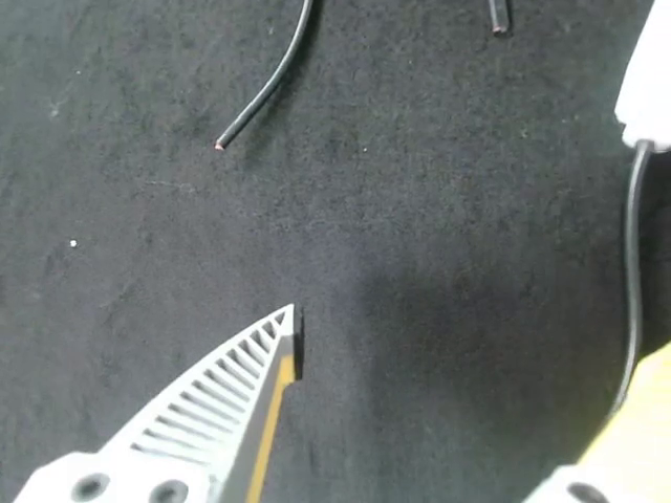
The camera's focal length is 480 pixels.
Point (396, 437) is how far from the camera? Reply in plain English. It's roughly 14.1 cm from the lens.
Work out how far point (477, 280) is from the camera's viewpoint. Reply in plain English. About 13.8 cm.
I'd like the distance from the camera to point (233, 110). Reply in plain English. Roughly 16.2 cm.
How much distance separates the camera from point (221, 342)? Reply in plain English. About 15.8 cm.
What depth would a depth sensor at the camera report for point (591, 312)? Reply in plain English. That's 13.0 cm.
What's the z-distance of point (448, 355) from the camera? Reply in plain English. Around 13.9 cm.
